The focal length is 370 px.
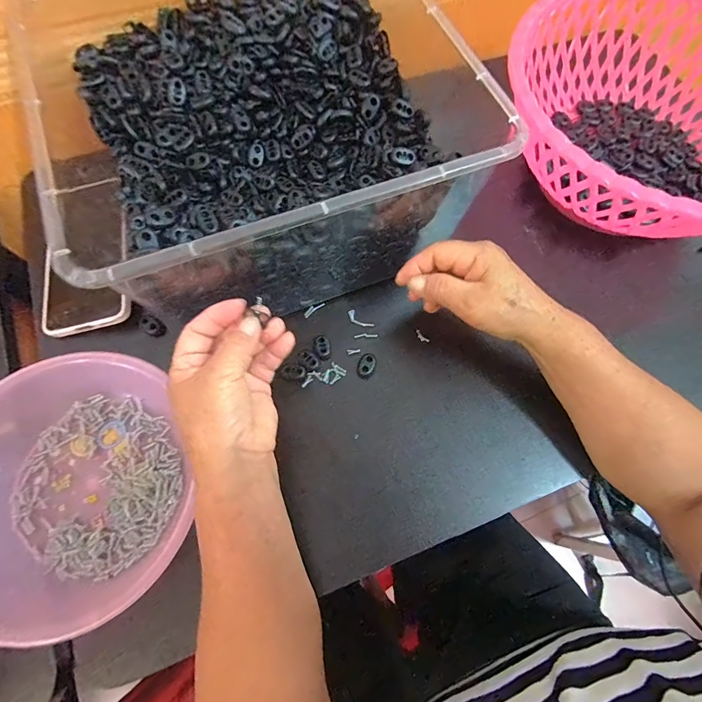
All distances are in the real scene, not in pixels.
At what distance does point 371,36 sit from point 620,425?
0.389 metres

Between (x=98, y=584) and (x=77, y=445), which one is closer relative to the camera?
(x=98, y=584)

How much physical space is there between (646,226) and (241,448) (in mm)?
377

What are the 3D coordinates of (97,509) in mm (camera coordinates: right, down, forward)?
(-196, 124, 289)

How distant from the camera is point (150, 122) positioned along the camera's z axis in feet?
1.084

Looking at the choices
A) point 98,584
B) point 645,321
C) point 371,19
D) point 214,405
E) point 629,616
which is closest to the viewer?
point 214,405

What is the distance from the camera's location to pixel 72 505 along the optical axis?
0.290 m

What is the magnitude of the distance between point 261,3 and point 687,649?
22.64 inches

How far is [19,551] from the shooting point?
0.898 feet

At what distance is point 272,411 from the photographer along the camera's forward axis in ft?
0.882

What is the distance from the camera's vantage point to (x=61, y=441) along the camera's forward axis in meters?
0.307

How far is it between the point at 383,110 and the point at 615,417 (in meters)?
0.322

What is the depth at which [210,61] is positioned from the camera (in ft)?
1.107

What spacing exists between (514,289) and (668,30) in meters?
0.391

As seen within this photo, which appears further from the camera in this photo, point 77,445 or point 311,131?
point 311,131

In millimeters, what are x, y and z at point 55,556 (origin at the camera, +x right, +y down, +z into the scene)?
(-216, 151, 273)

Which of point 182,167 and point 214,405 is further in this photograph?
point 182,167

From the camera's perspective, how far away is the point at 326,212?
0.728 ft

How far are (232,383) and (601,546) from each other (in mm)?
907

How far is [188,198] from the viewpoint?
12.33 inches

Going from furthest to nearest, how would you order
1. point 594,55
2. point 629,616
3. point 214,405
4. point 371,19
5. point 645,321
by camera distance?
point 645,321
point 629,616
point 594,55
point 371,19
point 214,405

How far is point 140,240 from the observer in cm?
27.9

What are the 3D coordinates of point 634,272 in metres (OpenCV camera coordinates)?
(0.781, -0.215, 0.980)
